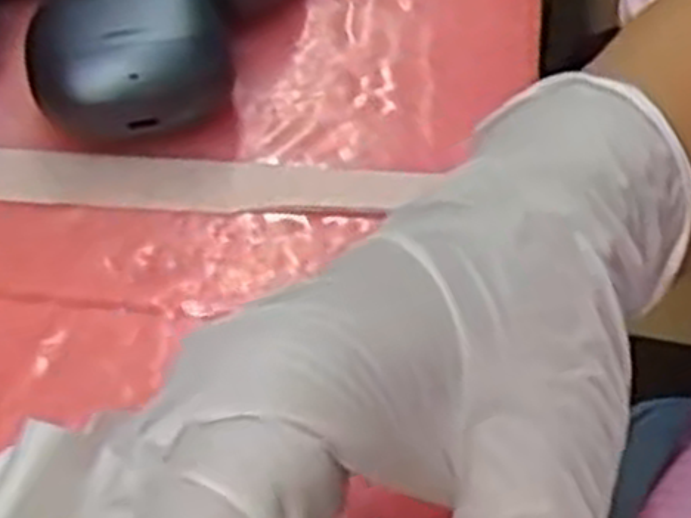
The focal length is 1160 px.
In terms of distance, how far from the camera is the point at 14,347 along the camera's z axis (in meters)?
0.297

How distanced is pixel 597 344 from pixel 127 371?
0.142 meters

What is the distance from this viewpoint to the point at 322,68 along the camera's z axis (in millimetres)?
361

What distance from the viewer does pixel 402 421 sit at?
0.177 m

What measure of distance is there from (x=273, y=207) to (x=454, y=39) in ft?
0.293

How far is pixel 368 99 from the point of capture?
35.3 centimetres

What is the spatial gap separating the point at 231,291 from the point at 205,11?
0.087 meters

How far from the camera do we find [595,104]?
0.785 feet

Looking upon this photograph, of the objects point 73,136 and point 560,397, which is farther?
point 73,136

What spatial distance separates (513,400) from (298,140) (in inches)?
6.97

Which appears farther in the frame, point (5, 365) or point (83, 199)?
point (83, 199)

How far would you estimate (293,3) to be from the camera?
375 mm

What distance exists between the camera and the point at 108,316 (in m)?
0.304

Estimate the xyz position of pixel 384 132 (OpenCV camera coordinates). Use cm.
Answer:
(1.2, -3.8, 34.6)

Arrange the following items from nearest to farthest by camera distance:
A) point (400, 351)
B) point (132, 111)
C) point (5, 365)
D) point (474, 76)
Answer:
1. point (400, 351)
2. point (5, 365)
3. point (132, 111)
4. point (474, 76)

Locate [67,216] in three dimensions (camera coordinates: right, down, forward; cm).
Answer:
(-7.7, -1.2, 32.6)

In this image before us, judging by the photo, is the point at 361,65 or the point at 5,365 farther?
the point at 361,65

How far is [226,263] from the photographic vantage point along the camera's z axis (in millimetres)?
312

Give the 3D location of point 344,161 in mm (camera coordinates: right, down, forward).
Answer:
(0, -28, 337)

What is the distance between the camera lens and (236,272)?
311 mm

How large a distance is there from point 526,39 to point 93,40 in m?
0.137

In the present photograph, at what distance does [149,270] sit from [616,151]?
0.136m

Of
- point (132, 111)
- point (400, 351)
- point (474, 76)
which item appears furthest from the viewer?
point (474, 76)
